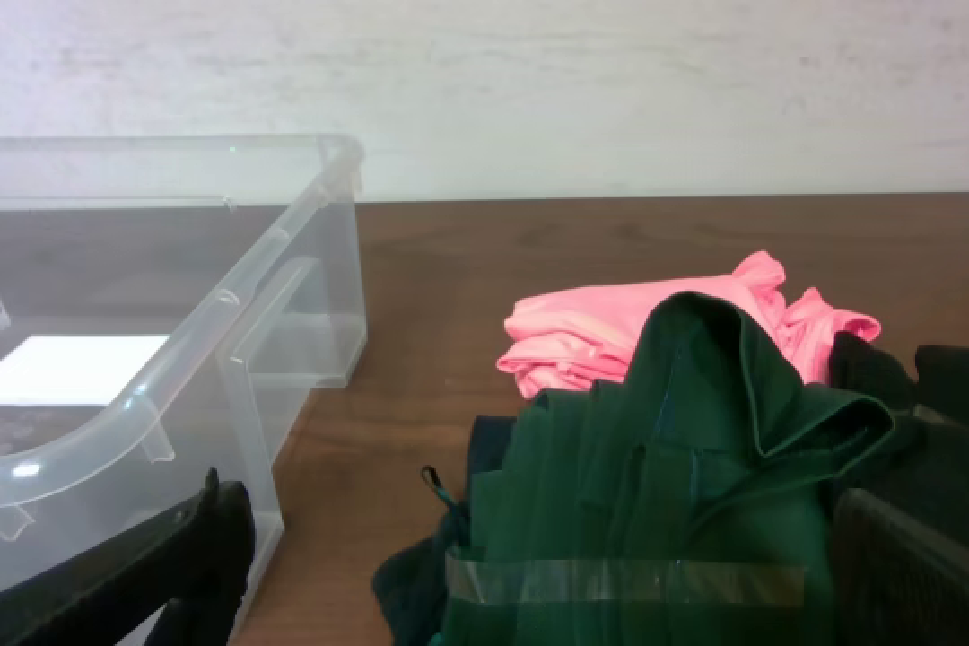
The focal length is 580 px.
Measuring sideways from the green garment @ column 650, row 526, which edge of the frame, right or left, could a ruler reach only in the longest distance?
left
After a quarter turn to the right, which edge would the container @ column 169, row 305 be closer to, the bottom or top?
top
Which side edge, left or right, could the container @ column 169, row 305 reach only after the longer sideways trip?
right
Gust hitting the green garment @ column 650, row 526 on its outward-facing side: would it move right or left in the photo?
left
